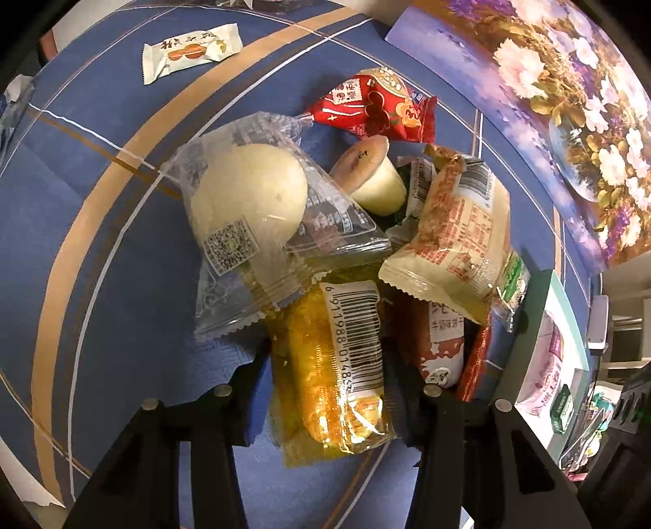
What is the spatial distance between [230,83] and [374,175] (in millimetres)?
136

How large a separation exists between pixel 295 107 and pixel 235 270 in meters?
0.133

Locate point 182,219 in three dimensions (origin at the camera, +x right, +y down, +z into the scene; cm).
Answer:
(-7.7, -3.2, 11.8)

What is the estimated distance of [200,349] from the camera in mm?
113

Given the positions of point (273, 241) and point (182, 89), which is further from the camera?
point (182, 89)

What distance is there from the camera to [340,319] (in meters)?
0.098

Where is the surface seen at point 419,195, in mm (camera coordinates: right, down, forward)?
(55, -48, 132)

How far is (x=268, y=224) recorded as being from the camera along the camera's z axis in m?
0.088

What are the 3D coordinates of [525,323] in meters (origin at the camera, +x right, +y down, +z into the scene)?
(0.188, 0.042, 0.175)

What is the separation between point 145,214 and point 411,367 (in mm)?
153

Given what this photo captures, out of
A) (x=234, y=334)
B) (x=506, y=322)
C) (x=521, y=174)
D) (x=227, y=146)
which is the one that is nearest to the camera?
(x=227, y=146)

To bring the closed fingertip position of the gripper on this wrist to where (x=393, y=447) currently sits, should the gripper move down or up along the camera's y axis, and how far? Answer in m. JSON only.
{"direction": "down", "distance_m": 0.078}

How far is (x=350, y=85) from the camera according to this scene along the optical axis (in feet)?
0.373

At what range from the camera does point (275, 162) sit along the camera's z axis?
89mm

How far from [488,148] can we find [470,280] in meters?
0.228

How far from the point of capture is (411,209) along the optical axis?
0.430 ft

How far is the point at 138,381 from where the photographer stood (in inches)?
3.91

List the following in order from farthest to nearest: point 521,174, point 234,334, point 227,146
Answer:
point 521,174 > point 234,334 > point 227,146

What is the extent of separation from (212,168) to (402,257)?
0.273 feet

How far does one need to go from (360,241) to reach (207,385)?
0.104 metres

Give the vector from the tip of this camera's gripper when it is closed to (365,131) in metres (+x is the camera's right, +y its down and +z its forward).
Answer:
(0.026, -0.128, 0.006)

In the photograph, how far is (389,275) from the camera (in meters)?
0.098

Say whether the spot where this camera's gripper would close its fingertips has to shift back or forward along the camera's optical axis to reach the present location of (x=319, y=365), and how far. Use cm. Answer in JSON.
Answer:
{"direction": "back", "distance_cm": 3.4}

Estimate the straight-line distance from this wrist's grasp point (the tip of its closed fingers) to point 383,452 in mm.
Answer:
90

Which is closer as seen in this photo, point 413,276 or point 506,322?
point 413,276

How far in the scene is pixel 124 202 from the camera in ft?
0.351

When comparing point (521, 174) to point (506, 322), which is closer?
point (506, 322)
